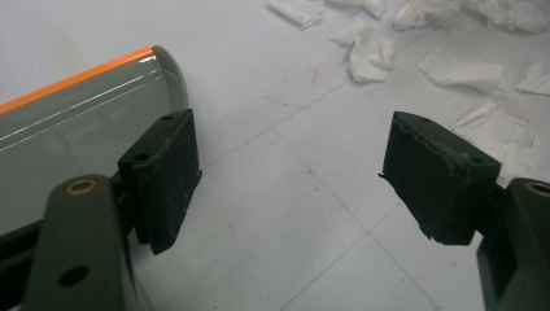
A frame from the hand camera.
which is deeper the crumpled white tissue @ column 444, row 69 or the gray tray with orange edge The crumpled white tissue.
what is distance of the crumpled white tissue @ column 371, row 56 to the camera 23.2 centimetres.
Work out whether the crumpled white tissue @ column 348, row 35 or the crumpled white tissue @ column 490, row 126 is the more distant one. The crumpled white tissue @ column 348, row 35.
